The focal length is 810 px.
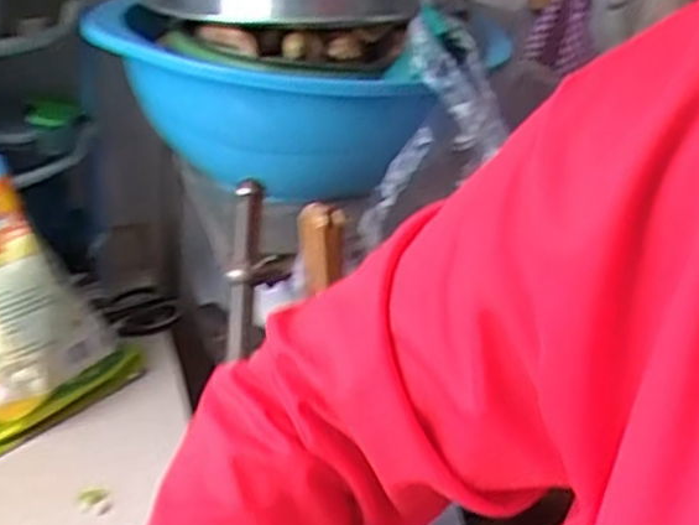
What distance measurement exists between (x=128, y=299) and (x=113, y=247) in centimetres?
7.7

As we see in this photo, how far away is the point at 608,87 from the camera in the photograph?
248 mm

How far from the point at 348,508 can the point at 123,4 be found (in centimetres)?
56.1

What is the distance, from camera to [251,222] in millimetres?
581

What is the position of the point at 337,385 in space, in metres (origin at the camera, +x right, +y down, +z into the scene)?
(-0.005, 0.047, 0.313)

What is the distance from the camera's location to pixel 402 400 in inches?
12.04

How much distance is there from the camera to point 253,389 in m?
0.34

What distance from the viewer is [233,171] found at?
2.137 feet

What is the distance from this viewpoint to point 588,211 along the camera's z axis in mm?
234

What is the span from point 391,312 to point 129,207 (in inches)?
29.42

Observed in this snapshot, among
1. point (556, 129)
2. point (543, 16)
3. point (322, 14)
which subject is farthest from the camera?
point (543, 16)

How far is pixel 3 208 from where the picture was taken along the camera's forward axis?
674 mm

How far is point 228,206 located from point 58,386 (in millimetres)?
230

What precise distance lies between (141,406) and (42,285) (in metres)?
0.16

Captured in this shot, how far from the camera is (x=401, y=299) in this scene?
306 millimetres

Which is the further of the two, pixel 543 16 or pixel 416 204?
pixel 543 16

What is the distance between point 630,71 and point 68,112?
688mm

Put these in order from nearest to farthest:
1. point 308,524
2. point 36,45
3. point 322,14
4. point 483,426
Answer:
point 483,426 < point 308,524 < point 322,14 < point 36,45

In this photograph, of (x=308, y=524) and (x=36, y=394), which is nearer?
(x=308, y=524)

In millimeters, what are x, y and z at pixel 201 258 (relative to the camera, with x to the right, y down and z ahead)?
(-163, -5, 882)

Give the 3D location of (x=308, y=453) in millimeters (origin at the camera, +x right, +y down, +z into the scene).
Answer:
(-16, 76, 325)

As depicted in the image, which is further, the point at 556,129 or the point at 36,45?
the point at 36,45

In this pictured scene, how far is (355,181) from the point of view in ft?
2.18
